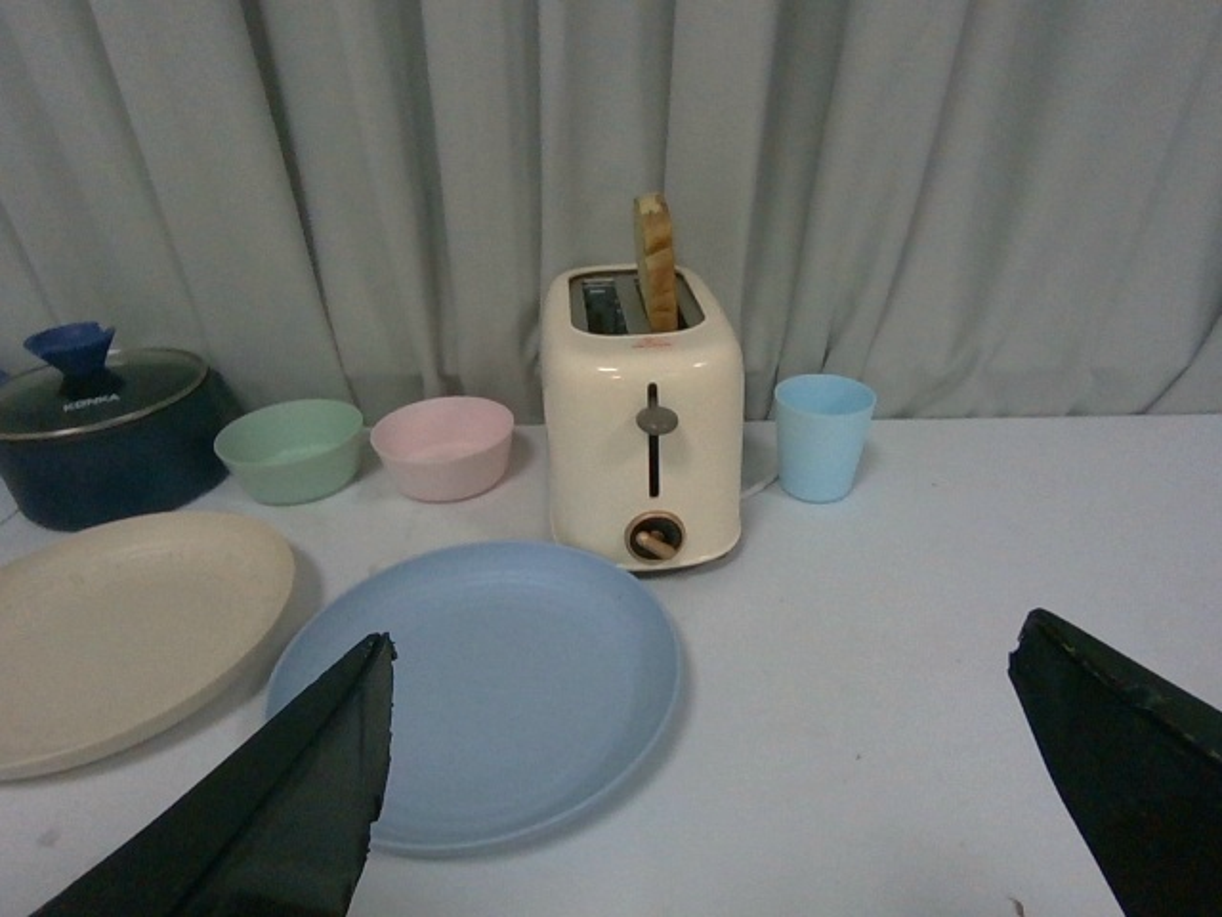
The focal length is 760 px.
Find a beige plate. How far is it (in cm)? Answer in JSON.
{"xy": [134, 619], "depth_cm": 49.3}
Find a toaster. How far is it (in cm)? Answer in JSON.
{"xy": [642, 405], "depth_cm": 45.4}
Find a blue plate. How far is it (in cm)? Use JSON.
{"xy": [541, 660], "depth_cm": 45.5}
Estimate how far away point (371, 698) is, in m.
0.092
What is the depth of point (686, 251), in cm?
61.4
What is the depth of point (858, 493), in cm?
61.4
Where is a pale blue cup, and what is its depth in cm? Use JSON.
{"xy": [837, 428], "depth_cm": 55.9}
